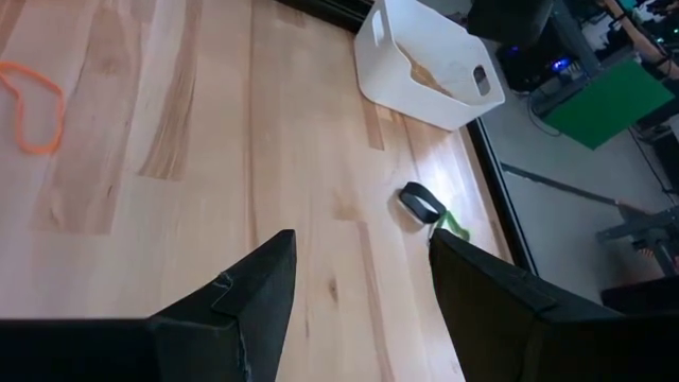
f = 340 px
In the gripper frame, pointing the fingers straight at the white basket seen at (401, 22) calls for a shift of 8 cm right and 11 cm up.
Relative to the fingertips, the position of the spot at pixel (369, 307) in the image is lower.
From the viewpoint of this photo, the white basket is 46 cm away.
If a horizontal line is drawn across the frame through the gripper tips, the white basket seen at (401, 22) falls above it.
